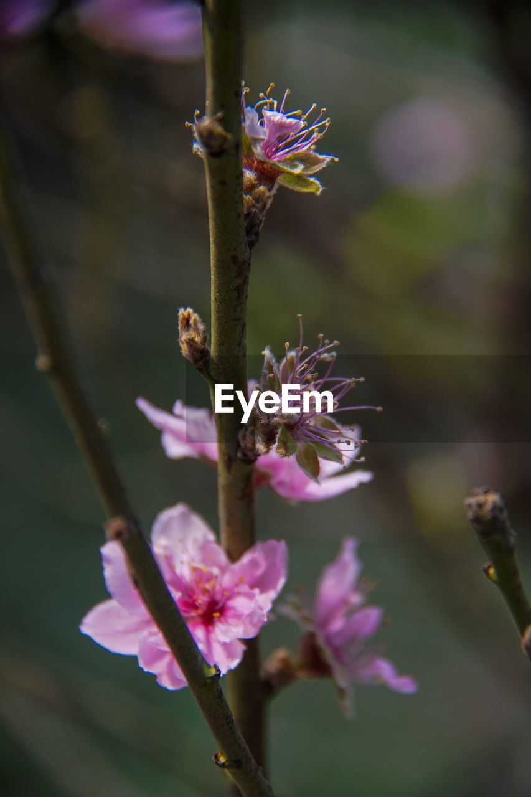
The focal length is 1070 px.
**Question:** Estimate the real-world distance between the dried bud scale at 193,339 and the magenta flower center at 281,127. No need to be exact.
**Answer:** Around 3 cm

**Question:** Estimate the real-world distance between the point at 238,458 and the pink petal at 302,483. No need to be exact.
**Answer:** Around 2 cm

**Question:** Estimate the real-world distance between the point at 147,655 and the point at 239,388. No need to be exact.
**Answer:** Around 3 cm

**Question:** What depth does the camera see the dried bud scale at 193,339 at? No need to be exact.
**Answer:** Around 12 cm

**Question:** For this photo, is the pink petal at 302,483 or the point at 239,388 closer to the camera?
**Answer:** The point at 239,388

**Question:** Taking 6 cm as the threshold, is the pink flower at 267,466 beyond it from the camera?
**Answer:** Yes

